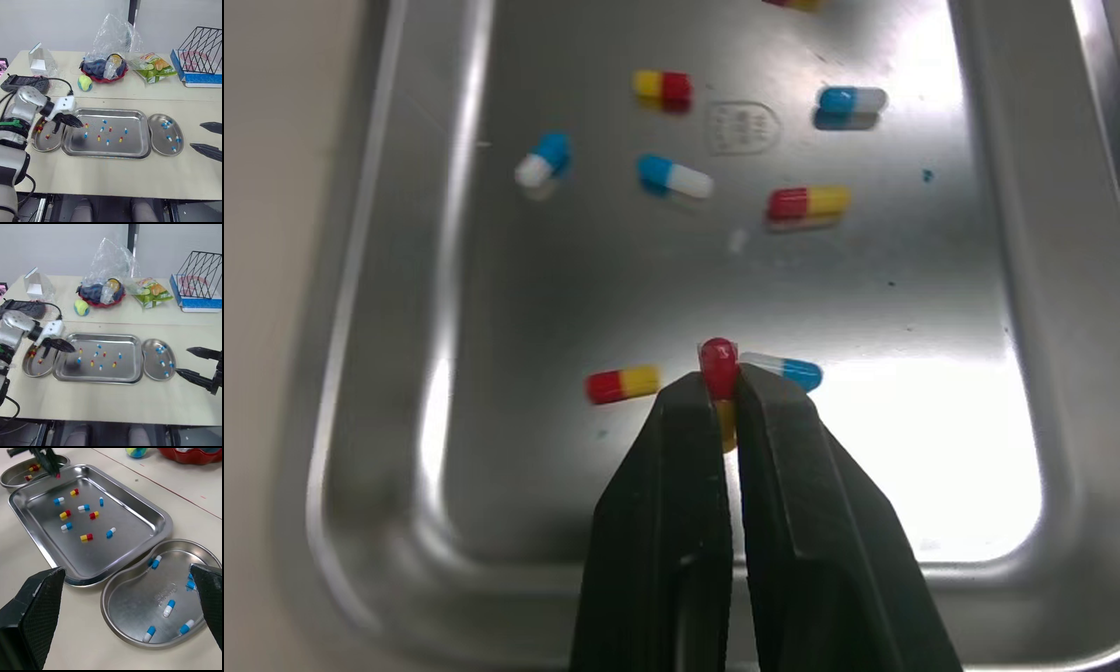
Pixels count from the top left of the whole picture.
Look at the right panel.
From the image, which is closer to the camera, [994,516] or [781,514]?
[781,514]

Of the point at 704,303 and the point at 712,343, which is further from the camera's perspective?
the point at 704,303

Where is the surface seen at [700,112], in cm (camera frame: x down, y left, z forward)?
(-7.0, -0.7, 17.1)

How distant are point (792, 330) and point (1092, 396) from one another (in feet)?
0.23

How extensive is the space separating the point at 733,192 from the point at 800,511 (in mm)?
118

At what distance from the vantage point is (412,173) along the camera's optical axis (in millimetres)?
154

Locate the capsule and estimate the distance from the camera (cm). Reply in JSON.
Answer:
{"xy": [719, 362], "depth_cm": 9.8}

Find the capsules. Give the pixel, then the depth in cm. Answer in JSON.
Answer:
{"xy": [661, 92], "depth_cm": 17.1}

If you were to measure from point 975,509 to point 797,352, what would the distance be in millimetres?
57

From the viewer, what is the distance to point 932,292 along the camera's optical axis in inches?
5.90

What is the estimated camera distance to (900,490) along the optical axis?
135 millimetres

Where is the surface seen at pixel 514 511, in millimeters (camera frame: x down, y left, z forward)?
(44, 40, 138)

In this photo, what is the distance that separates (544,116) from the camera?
17.3cm

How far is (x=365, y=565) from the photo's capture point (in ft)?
0.39

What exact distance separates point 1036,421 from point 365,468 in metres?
0.16

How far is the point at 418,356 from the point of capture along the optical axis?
14.6 cm

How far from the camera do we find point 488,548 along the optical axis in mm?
135

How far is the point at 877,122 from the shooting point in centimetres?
16.7

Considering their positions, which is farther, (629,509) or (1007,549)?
(1007,549)
